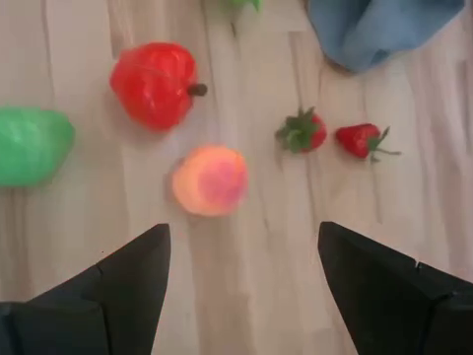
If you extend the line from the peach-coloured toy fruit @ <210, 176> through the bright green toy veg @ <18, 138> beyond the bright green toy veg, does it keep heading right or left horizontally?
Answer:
Left
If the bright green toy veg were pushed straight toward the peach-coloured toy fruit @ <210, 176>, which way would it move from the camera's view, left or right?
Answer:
Right
